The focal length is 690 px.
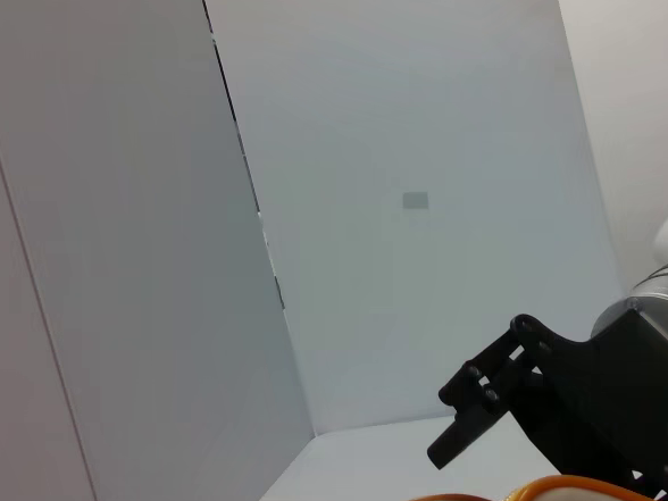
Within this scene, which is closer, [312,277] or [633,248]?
[312,277]

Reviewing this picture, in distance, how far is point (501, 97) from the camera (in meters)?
0.775

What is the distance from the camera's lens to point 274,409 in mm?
805

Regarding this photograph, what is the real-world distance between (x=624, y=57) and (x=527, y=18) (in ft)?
1.167

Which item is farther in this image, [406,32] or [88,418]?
[406,32]

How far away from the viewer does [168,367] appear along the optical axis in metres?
0.633

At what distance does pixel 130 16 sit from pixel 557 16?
0.444 metres

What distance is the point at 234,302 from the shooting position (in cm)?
77.5

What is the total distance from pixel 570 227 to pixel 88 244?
1.665ft

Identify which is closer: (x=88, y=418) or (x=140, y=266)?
(x=88, y=418)

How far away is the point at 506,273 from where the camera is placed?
2.626 feet

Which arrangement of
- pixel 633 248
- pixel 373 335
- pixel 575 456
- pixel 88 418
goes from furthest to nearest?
1. pixel 633 248
2. pixel 373 335
3. pixel 88 418
4. pixel 575 456

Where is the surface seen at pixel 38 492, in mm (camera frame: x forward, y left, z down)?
(464, 198, 162)

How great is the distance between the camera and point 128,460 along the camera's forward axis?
555mm

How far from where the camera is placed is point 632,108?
102.4 centimetres

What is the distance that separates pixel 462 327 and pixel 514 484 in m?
0.240

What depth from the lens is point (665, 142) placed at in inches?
39.40

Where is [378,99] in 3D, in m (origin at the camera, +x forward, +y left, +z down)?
(0.817, -0.053, -0.177)

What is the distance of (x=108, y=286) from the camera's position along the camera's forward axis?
58.0 centimetres

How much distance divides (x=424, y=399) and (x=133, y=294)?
0.399m

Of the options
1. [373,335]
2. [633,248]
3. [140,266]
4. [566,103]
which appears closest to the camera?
[140,266]

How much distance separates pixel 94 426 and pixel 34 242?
5.76 inches

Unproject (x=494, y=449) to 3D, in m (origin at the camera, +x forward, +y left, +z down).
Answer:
(0.696, -0.161, 0.200)
